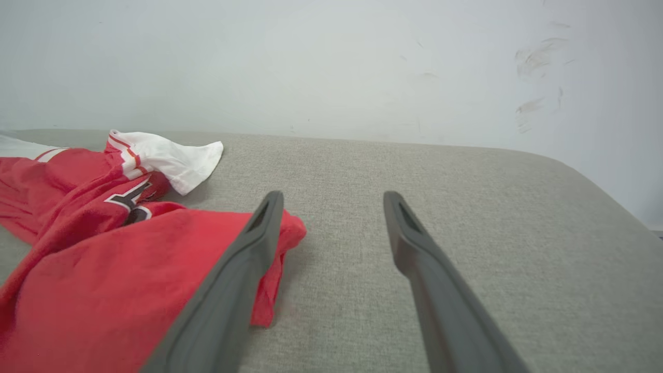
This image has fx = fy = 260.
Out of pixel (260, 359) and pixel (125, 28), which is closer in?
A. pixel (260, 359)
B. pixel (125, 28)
A

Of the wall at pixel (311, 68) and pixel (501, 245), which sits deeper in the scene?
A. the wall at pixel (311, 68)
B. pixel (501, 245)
A

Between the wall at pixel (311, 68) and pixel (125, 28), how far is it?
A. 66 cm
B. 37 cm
B

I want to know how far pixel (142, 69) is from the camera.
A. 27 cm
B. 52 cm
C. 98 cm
B

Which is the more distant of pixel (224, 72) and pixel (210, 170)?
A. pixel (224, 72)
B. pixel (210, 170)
A

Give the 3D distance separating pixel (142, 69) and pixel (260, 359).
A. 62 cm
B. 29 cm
A

